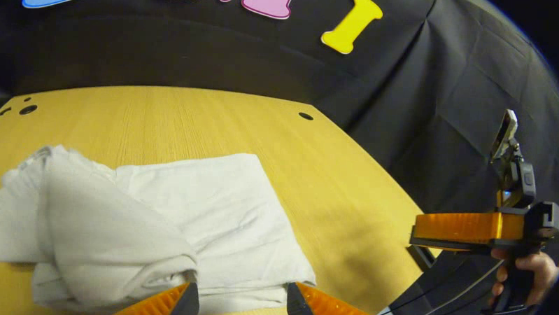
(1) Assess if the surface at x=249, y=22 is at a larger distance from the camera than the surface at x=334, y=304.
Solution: yes
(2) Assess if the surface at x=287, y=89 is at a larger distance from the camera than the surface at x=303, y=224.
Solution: yes
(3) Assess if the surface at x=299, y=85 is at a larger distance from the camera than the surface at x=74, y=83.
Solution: yes
